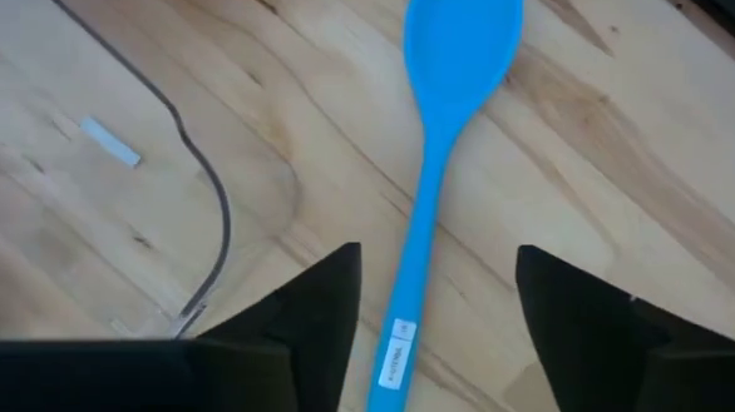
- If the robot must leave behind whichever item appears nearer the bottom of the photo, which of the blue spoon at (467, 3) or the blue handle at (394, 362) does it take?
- the blue spoon
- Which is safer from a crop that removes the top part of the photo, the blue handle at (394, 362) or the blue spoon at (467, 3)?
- the blue handle
